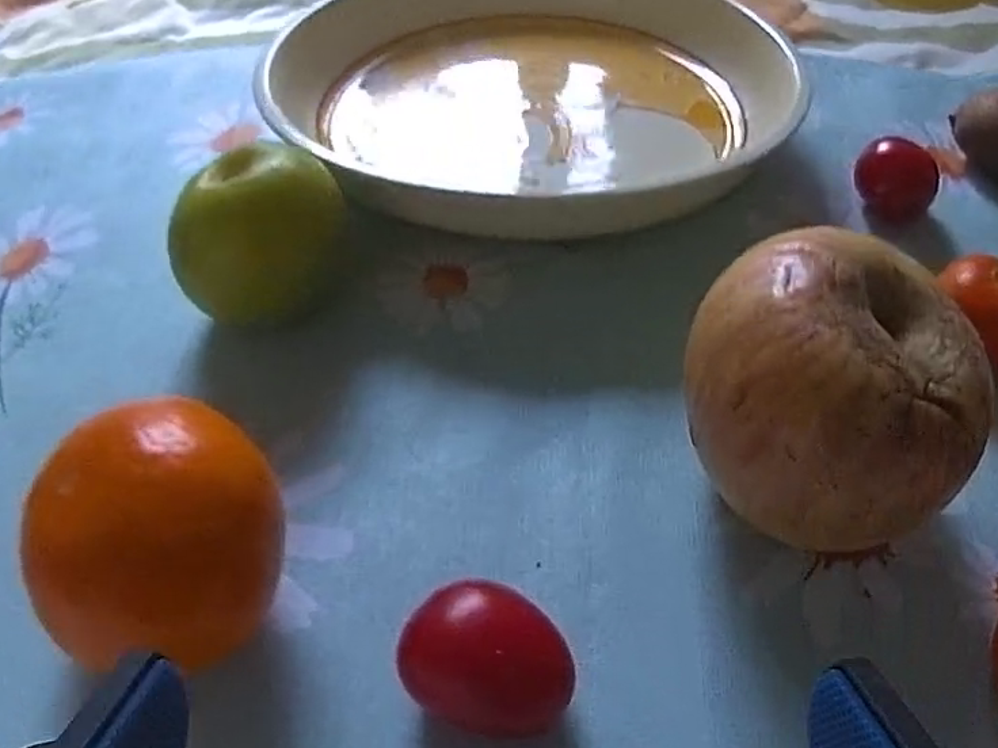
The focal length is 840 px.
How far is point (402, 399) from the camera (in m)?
0.222
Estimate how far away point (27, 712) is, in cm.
16.5
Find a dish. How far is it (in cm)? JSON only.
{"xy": [518, 96], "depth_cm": 30.8}
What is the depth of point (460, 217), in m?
0.234
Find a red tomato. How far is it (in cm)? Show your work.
Pixel: (480, 653)
Edges: (408, 619), (569, 700)
Size in pixels = sqrt((569 - 408)^2 + (700 - 619)^2) = 180 px
Real size: about 3.5 cm
Distance from the camera = focal length * real size / size in pixels = 840 * 3.5 / 180 = 16.3 cm
